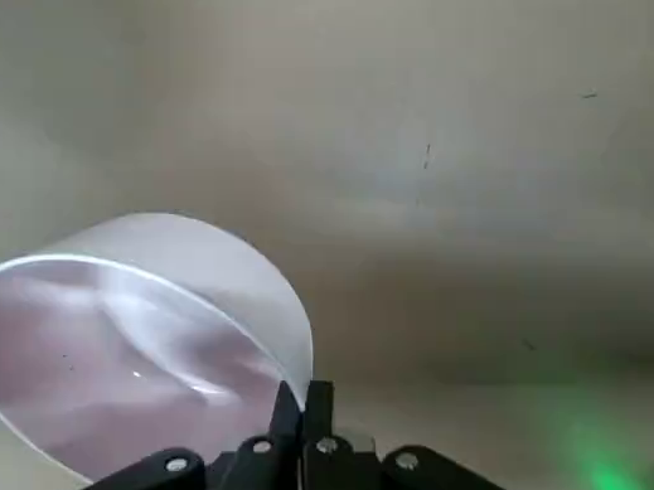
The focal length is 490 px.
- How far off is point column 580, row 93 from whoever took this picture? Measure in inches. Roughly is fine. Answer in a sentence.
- Measured from the camera, point column 580, row 93 is 11 inches away.
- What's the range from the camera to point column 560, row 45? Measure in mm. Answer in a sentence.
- Point column 560, row 45 is at a depth of 271 millimeters.
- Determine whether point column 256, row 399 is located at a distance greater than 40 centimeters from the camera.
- no
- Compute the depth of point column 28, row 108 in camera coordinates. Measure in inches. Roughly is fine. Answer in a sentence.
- From the lens, point column 28, row 108 is about 10 inches away.
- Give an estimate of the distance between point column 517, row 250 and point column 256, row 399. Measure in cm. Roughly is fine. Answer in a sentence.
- Point column 256, row 399 lies at a distance from point column 517, row 250 of about 23 centimeters.
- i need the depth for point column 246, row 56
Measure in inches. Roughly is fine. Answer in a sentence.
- The range from the camera to point column 246, row 56 is 10 inches.
